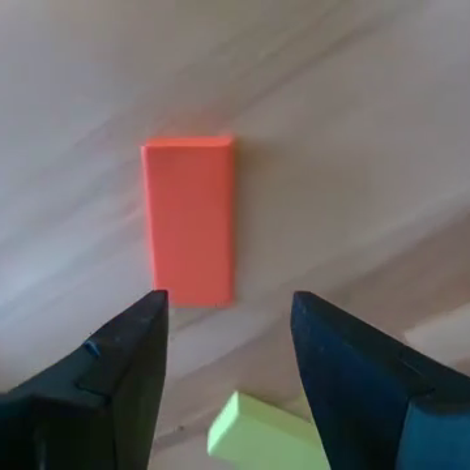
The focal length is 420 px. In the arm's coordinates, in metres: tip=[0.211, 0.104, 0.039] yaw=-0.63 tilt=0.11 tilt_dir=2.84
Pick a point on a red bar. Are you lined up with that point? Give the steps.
Red bar: at (189, 218)
Spot straight below the gripper: (241, 234)
Offset right in the picture ≈ -0.018 m
Offset up in the picture ≈ 0.011 m
Picture right, in the arm's axes = (cos(yaw), sin(yaw)) = (cos(-0.63), sin(-0.63)) = (0.808, -0.589)
Picture up, in the arm's axes = (-sin(yaw), cos(yaw)) = (0.589, 0.808)
Move = offset right × picture right + offset up × picture up = -0.018 × (0.808, -0.589) + 0.011 × (0.589, 0.808) = (-0.008, 0.019) m
Target = tip + move = (0.211, 0.104) + (-0.008, 0.019) = (0.203, 0.123) m
Distance to move = √((-0.008)² + 0.019²) = 0.021 m
Lined up (within 0.02 m)? 0.021 ≥ 0.02, so no
